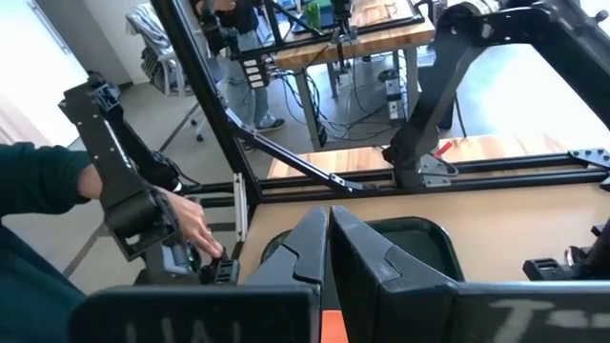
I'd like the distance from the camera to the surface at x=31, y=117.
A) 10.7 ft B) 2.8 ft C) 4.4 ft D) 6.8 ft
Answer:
A
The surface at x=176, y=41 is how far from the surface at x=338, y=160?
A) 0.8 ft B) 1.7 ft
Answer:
B
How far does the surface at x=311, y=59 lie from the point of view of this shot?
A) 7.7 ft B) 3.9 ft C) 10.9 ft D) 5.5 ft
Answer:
D
